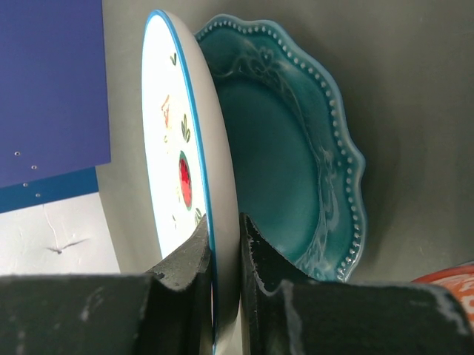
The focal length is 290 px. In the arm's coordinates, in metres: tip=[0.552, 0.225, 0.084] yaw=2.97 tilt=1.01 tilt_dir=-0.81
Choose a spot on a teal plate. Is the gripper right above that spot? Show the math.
Teal plate: pixel (298, 163)
Where the gripper would land: (292, 196)
Gap right in the image ≈ 0.003 m
Gap up in the image ≈ 0.022 m
Image right, in the arm's axes = (cos(yaw), sin(yaw)) = (cos(2.97), sin(2.97)) = (-0.985, 0.171)
Image up, in the arm's axes = (-sin(yaw), cos(yaw)) = (-0.171, -0.985)
Move = gap right × image right + gap up × image up = 0.003 × (-0.985, 0.171) + 0.022 × (-0.171, -0.985) = (-0.007, -0.021) m
Target = tip + move = (0.552, 0.225) + (-0.007, -0.021) = (0.545, 0.204) m
Length of the move = √((-0.007)² + (-0.021)²) = 0.022 m
Lined up (within 0.02 m)? 0.022 ≥ 0.02, so no
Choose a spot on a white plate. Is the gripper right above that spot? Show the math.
White plate: pixel (187, 144)
Where the gripper would land: (292, 196)
Gap right in the image ≈ -0.059 m
Gap up in the image ≈ 0.026 m
Image right, in the arm's axes = (cos(yaw), sin(yaw)) = (cos(2.97), sin(2.97)) = (-0.985, 0.171)
Image up, in the arm's axes = (-sin(yaw), cos(yaw)) = (-0.171, -0.985)
Move = gap right × image right + gap up × image up = -0.059 × (-0.985, 0.171) + 0.026 × (-0.171, -0.985) = (0.054, -0.036) m
Target = tip + move = (0.552, 0.225) + (0.054, -0.036) = (0.606, 0.189) m
Length of the move = √(0.054² + (-0.036)²) = 0.065 m
Lined up (within 0.02 m)? 0.065 ≥ 0.02, so no
